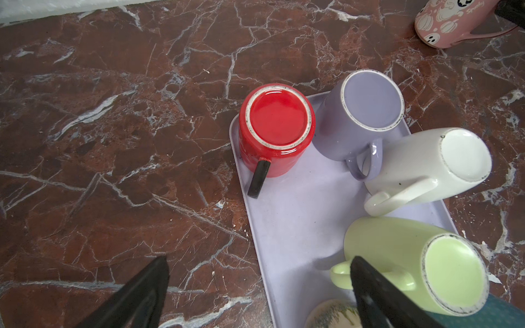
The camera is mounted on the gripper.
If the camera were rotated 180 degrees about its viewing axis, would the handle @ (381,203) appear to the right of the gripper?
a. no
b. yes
a
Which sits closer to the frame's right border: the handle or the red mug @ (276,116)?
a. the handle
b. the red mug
a
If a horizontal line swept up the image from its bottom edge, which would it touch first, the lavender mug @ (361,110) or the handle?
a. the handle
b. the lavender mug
a
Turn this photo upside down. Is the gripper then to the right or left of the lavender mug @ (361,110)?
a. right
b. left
a
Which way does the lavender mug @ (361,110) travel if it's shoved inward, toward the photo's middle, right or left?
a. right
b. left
b
